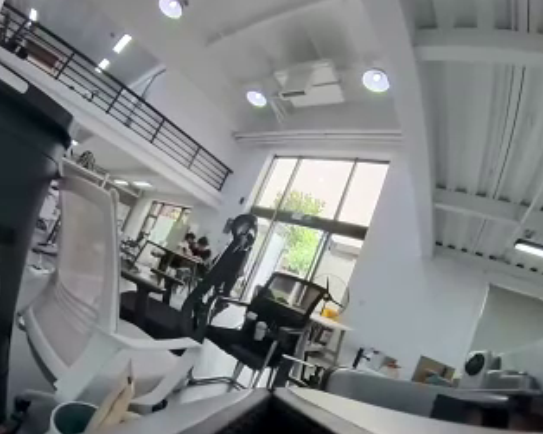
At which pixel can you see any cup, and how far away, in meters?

<75, 417>, 0.2 m

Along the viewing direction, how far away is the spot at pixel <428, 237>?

3.3 m

